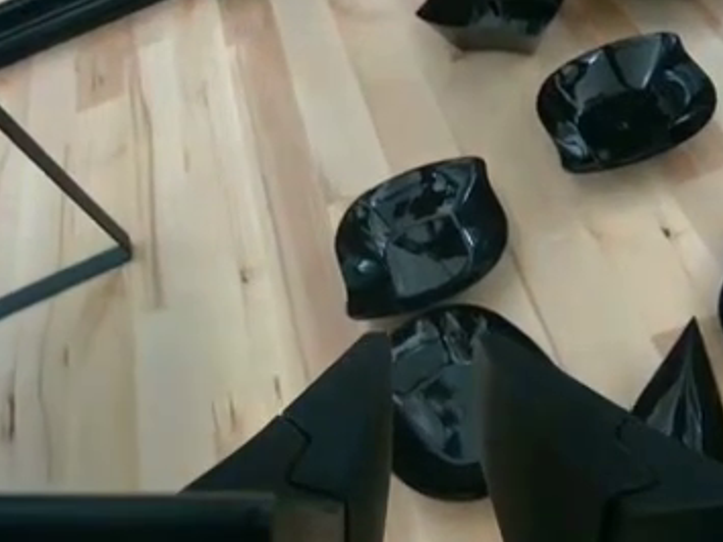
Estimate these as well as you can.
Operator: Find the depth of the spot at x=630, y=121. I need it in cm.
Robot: 35.0 cm.
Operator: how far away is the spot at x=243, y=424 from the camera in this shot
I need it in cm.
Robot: The spot at x=243, y=424 sits about 34.4 cm away.
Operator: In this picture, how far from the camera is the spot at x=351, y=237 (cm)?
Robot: Close to 35.3 cm.
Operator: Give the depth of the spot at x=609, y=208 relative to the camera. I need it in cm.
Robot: Estimated at 34.8 cm.
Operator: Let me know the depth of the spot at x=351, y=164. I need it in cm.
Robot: The spot at x=351, y=164 sits about 41.6 cm away.
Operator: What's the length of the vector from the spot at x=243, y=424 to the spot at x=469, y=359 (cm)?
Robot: 12.3 cm or so.
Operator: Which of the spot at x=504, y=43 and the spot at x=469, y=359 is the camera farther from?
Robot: The spot at x=504, y=43, it's more distant.
